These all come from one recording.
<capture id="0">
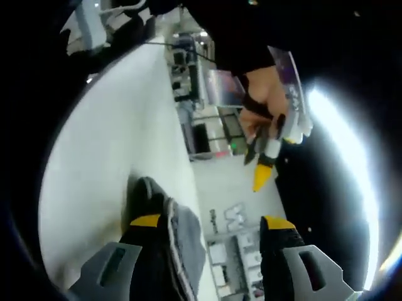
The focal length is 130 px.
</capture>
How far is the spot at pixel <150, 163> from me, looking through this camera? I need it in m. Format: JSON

{"estimate_m": 0.20}

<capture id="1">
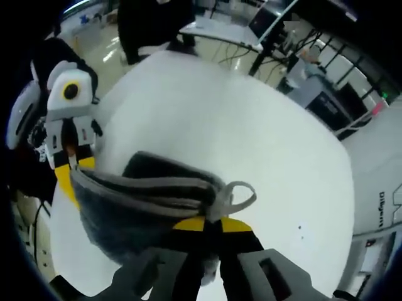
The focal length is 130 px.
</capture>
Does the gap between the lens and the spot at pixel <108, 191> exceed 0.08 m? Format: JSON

{"estimate": true}

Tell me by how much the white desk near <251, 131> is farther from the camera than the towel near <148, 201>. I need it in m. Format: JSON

{"estimate_m": 0.16}

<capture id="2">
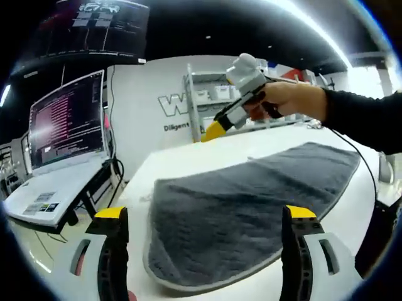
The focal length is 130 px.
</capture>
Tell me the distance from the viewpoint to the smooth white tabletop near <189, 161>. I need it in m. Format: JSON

{"estimate_m": 0.62}

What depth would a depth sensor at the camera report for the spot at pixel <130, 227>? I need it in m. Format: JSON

{"estimate_m": 0.20}

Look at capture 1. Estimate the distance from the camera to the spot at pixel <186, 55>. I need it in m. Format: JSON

{"estimate_m": 0.40}

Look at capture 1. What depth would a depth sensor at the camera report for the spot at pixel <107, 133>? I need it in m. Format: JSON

{"estimate_m": 0.22}

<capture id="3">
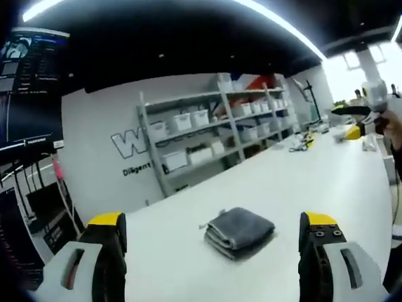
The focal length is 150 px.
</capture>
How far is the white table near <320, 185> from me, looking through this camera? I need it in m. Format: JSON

{"estimate_m": 0.48}

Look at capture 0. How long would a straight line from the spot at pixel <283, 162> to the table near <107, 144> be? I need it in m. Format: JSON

{"estimate_m": 3.59}

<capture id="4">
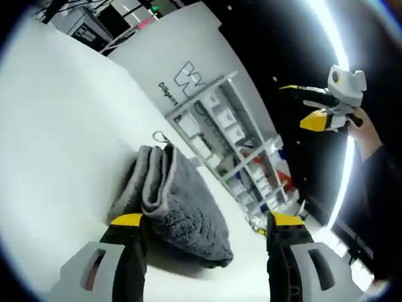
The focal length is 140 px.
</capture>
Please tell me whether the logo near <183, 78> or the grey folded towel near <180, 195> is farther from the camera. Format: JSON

{"estimate": "logo"}

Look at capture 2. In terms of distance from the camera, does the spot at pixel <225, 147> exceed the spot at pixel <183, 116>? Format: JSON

{"estimate": false}

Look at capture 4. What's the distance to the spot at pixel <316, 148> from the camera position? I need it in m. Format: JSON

{"estimate_m": 2.56}

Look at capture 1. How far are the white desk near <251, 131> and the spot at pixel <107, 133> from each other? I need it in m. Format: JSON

{"estimate_m": 0.34}

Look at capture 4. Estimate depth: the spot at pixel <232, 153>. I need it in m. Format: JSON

{"estimate_m": 3.39}

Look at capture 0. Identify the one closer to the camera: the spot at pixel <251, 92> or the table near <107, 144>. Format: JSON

{"estimate": "table near <107, 144>"}

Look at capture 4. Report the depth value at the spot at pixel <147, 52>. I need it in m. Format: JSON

{"estimate_m": 2.05}

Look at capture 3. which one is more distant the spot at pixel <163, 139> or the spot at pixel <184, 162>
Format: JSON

{"estimate": "spot at pixel <184, 162>"}

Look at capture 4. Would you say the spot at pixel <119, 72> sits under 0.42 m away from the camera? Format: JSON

{"estimate": false}

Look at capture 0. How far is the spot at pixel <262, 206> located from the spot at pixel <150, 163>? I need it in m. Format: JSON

{"estimate_m": 3.28}

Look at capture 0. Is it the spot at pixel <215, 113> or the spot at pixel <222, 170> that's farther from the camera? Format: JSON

{"estimate": "spot at pixel <215, 113>"}

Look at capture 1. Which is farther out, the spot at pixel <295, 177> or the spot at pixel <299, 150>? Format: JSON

{"estimate": "spot at pixel <299, 150>"}

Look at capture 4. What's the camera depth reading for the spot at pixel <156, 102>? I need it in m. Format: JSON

{"estimate_m": 2.53}

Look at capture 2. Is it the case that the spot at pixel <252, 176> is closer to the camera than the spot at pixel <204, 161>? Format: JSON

{"estimate": true}

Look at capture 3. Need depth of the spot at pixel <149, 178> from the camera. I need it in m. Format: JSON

{"estimate_m": 2.62}

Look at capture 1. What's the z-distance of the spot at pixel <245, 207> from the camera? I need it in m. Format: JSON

{"estimate_m": 0.23}

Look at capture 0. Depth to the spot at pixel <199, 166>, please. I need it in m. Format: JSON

{"estimate_m": 3.32}

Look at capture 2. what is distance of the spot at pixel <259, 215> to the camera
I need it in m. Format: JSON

{"estimate_m": 0.20}

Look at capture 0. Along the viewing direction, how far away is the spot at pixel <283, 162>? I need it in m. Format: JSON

{"estimate_m": 3.06}

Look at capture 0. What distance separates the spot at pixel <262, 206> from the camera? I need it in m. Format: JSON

{"estimate_m": 2.91}

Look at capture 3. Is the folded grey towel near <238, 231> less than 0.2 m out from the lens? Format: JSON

{"estimate": false}

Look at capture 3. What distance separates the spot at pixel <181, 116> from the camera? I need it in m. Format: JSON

{"estimate_m": 2.30}

